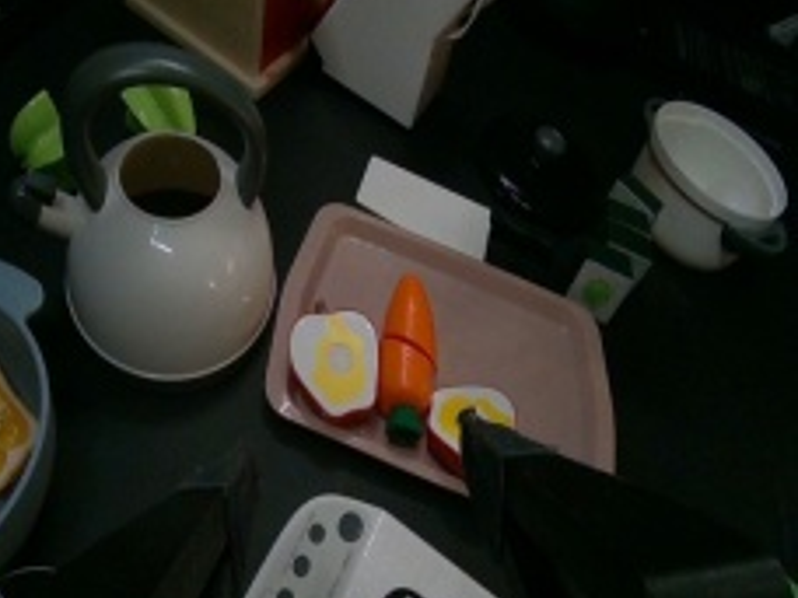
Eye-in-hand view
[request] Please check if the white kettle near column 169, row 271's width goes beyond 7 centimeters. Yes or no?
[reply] Yes.
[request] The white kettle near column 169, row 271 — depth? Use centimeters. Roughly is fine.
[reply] Close to 26 centimeters.
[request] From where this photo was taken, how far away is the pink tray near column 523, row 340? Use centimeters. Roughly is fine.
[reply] The pink tray near column 523, row 340 sits about 36 centimeters away.
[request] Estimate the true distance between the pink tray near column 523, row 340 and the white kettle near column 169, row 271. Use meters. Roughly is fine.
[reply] Around 0.22 meters.
